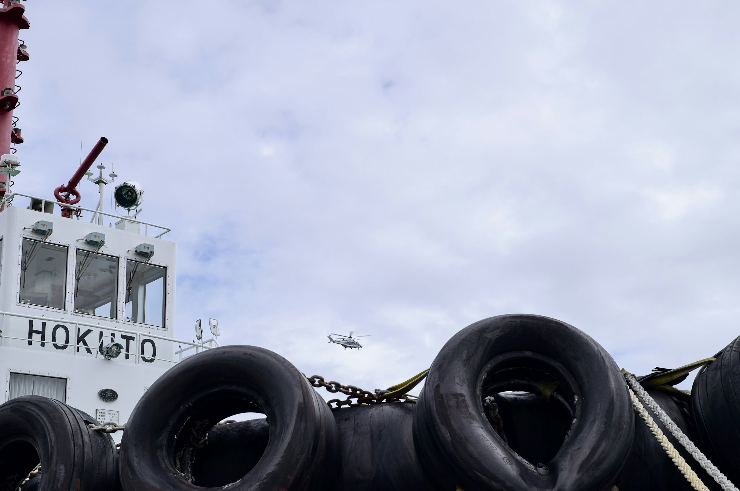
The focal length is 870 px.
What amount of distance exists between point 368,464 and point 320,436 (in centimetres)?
35

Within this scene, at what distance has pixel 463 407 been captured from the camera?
3.60 m

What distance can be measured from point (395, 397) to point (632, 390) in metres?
1.13

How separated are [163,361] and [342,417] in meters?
8.66

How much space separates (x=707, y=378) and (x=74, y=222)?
1055 cm

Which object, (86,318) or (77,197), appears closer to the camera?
(86,318)

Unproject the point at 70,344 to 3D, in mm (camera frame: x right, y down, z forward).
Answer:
(-4069, 1350, 11621)

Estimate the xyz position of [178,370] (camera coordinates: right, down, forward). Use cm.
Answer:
(-91, 60, 409)

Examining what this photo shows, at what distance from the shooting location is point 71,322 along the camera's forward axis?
39.2 feet

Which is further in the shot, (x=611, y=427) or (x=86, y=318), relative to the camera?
(x=86, y=318)

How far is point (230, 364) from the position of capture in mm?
4040

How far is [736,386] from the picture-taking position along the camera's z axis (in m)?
3.94

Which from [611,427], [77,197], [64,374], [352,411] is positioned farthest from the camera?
[77,197]

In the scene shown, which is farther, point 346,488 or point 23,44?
point 23,44

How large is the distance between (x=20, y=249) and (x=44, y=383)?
224 cm

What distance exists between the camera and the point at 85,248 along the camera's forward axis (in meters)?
12.7

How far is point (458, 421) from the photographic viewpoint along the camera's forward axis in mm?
3559

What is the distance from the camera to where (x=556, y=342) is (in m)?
3.92

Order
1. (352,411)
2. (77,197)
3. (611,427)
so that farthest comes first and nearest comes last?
1. (77,197)
2. (352,411)
3. (611,427)

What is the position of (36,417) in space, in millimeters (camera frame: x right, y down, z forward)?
(-1711, 882, 4359)

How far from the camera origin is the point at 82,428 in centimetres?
428

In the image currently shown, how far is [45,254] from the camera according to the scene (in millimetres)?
12579

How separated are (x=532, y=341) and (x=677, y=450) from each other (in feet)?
2.82
